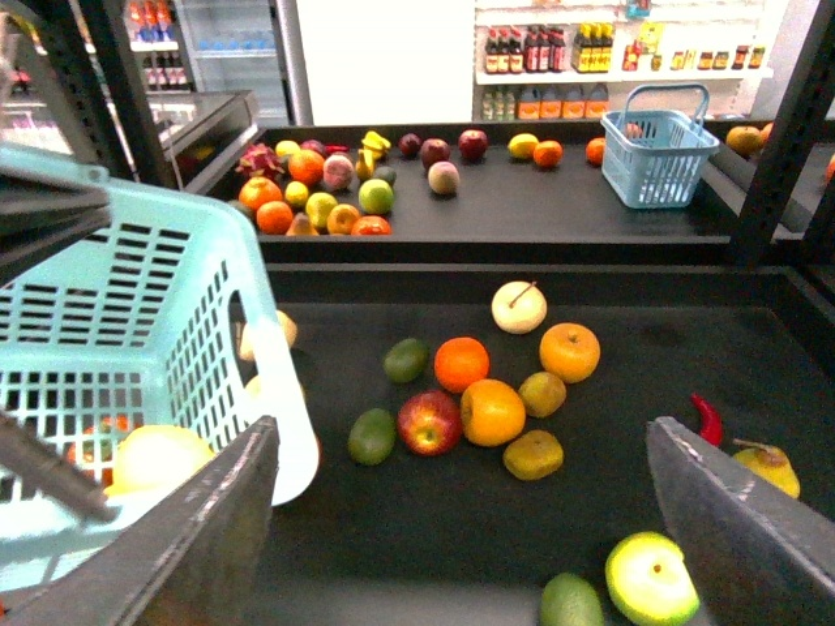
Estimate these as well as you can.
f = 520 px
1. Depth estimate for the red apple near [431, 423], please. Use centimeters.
Approx. 65.4cm
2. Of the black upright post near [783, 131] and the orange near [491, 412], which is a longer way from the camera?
The black upright post
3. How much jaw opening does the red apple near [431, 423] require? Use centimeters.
Approx. 8.2cm
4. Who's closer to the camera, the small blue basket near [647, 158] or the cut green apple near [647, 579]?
The cut green apple
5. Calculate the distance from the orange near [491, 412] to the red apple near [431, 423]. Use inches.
Approx. 3.1in
